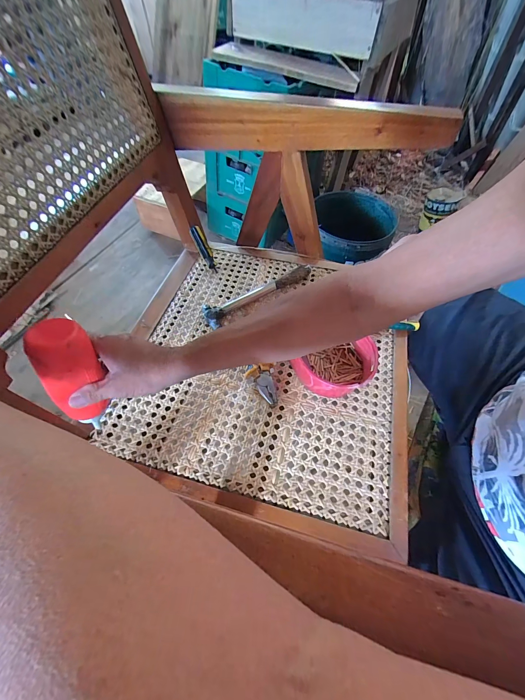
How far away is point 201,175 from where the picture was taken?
4.462ft

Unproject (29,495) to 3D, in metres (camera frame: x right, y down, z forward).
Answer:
(-0.073, 0.045, 0.089)

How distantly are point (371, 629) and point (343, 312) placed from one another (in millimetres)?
268

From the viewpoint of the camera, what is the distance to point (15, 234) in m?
0.290

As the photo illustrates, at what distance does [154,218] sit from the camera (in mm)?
1282

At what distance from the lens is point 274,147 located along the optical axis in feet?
1.544

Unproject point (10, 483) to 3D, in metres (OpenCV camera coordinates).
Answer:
(-0.080, 0.043, 0.091)

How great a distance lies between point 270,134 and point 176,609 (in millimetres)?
562

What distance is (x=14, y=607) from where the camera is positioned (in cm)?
7.1

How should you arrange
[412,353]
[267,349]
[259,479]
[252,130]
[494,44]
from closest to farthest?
[267,349] < [259,479] < [252,130] < [412,353] < [494,44]

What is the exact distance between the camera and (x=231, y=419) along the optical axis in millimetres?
427

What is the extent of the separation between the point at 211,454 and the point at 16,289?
29.6cm

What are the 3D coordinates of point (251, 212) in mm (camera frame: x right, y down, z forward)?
(-22, -271, 564)

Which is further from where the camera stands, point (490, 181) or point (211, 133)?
point (490, 181)

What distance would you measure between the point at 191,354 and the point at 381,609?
0.918ft

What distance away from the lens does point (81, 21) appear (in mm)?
327

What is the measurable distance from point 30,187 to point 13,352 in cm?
95.6

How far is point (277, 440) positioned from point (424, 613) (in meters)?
0.302

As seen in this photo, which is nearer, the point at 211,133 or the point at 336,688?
the point at 336,688

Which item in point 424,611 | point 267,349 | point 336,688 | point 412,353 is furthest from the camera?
point 412,353

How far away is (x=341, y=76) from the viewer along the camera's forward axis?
89.6cm

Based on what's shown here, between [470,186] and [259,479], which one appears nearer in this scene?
[259,479]

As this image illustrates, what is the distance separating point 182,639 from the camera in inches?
2.92
